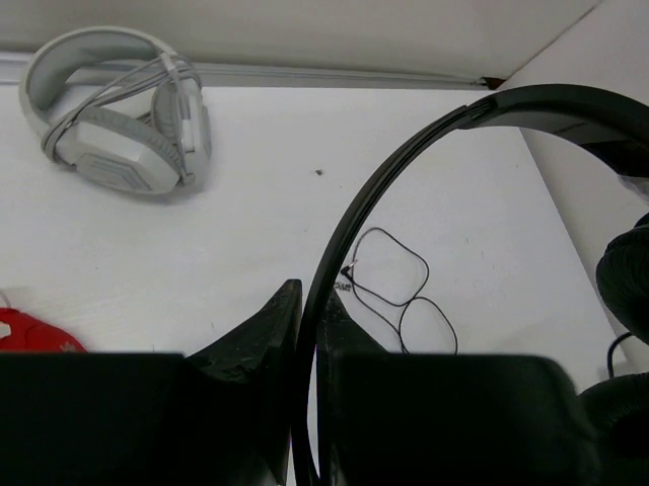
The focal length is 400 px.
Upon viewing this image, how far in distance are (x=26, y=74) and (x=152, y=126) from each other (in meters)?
0.13

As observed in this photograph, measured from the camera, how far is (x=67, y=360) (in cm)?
3.5

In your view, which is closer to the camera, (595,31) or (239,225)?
(239,225)

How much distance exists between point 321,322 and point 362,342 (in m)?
0.02

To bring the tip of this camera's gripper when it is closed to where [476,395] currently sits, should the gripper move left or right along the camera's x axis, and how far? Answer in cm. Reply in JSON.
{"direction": "right", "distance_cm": 1.9}

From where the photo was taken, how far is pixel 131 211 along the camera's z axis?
44.2cm

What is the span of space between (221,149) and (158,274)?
7.26 inches

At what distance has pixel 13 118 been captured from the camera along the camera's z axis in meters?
0.42

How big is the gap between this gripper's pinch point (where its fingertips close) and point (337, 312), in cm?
4.0

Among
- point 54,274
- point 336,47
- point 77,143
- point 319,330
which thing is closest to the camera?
point 319,330

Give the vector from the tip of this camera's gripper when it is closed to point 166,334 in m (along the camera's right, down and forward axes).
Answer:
(-0.160, 0.076, 0.268)

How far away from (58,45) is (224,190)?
0.23 meters

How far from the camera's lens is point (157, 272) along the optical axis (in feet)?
1.42

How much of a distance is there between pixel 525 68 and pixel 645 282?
859mm

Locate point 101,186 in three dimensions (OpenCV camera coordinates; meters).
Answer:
(-0.246, -0.066, 0.436)

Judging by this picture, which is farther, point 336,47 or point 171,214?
point 336,47

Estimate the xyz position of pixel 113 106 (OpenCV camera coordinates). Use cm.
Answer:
(-21.5, -14.2, 40.0)

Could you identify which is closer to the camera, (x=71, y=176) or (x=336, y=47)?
(x=71, y=176)

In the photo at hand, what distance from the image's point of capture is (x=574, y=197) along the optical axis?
0.80 meters

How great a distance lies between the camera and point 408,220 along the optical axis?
620 mm

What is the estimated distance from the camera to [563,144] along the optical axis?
0.80 meters

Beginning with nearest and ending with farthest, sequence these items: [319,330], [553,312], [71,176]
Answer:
[319,330]
[71,176]
[553,312]

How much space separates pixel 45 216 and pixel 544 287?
29.78 inches

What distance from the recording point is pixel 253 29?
539 mm

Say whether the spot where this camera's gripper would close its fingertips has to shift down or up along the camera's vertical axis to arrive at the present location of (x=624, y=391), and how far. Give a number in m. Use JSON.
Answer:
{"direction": "down", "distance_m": 0.039}

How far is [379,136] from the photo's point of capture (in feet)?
2.14

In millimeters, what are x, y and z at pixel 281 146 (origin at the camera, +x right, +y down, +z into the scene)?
(-61, -141, 560)
